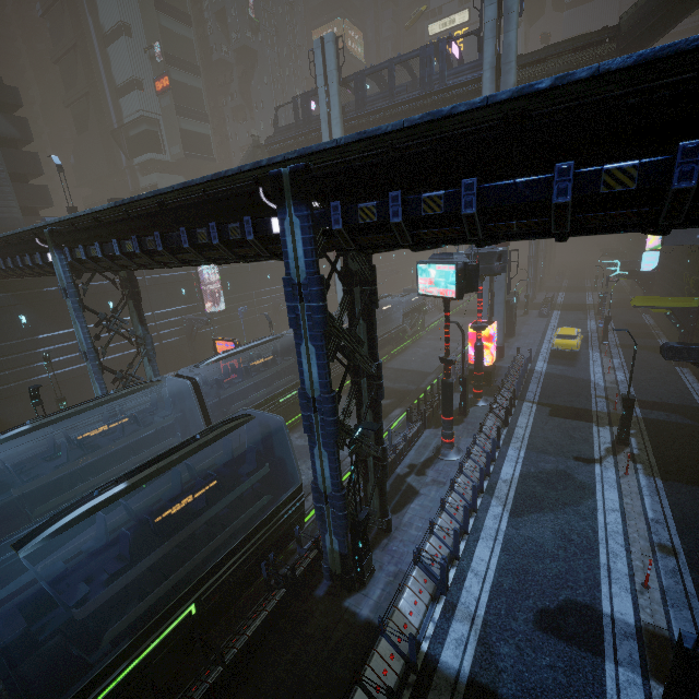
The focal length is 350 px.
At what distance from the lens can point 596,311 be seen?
42062mm

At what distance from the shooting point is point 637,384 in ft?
74.6

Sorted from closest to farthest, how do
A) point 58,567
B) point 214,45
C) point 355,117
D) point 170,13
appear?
point 58,567, point 355,117, point 170,13, point 214,45

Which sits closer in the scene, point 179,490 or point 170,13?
point 179,490

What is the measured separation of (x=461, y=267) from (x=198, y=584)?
43.3ft

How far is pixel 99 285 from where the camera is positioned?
27938 millimetres

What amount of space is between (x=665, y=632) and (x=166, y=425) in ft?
65.9

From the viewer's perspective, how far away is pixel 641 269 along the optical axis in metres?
36.2

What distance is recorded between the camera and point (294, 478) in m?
12.9

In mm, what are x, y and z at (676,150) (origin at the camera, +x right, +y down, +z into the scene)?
(4113, -2506, 4395)

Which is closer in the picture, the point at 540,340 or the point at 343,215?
the point at 343,215

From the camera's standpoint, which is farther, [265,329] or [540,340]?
[265,329]

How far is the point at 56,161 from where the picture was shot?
27500mm

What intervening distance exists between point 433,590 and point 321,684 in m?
3.78

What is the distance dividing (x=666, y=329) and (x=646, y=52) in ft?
125

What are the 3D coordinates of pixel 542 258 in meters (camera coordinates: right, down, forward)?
(33.85, -16.02, 61.38)

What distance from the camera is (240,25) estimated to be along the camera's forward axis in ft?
180

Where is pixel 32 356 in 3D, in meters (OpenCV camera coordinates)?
(-22.51, 0.50, 24.80)

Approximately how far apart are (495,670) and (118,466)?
14.3 m

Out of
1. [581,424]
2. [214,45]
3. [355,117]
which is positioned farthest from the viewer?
[214,45]

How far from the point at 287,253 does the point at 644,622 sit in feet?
44.0

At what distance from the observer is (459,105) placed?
16.4ft

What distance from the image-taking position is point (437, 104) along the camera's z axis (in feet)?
90.9
